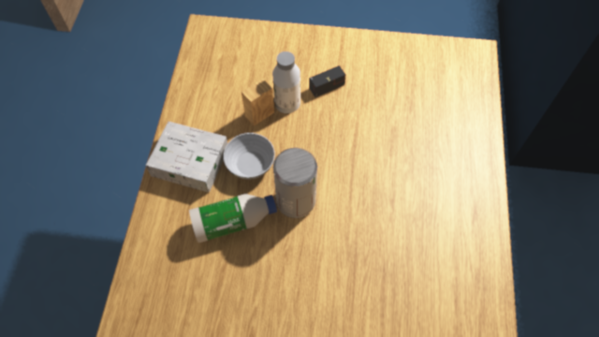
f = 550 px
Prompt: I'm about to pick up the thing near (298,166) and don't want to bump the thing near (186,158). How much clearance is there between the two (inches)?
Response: 4.4 inches.

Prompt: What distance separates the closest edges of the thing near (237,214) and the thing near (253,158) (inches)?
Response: 1.2 inches.

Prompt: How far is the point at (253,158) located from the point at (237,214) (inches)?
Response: 5.4 inches.

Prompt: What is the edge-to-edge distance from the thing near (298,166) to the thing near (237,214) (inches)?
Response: 0.2 inches.

